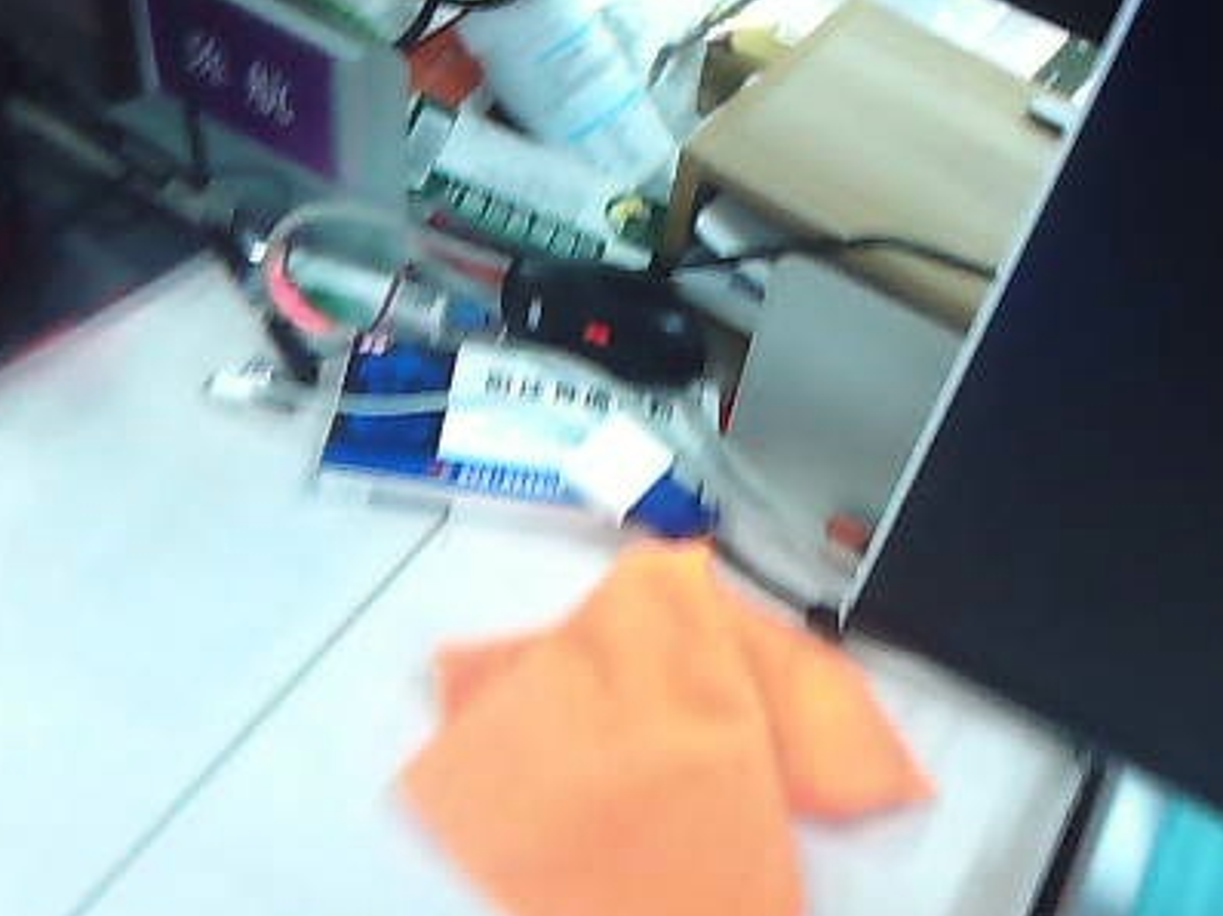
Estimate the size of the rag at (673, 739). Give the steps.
True size ~ 18.7 cm
Edges: (499, 914), (792, 621)
Apparent size = sqrt((792 - 499)**2 + (914 - 621)**2) = 414 px
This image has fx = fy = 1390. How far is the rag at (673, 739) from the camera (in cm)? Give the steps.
Depth = focal length * true size / apparent size = 1390 * 18.7 / 414 = 62.8 cm
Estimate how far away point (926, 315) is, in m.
0.645
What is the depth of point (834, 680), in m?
0.642
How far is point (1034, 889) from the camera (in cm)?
58.5
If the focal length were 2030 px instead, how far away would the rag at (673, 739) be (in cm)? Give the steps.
Depth = focal length * true size / apparent size = 2030 * 18.7 / 414 = 91.7 cm
